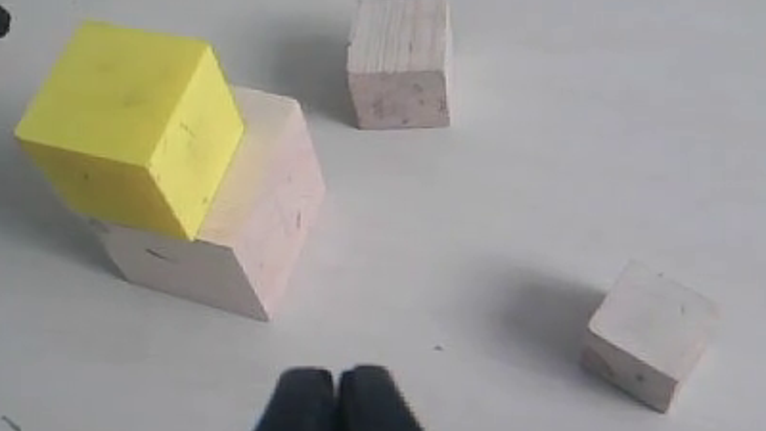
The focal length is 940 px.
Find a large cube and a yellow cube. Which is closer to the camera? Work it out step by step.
Large cube: at (236, 269), depth ≈ 41.2 cm
Yellow cube: at (129, 127), depth ≈ 35.9 cm
Depths: 35.9 < 41.2
Closer: yellow cube
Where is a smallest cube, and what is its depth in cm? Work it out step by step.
Location: (653, 326)
Endpoints: (618, 385), (678, 283)
Apparent size = √((678 - 618)² + (385 - 283)²) = 118 px
Real size ≈ 5.1 cm
Distance from the camera = focal length × real size / apparent size = 940 × 5.1 / 118 = 40.6 cm
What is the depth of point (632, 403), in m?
0.406
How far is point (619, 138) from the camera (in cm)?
47.8
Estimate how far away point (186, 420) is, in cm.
43.8
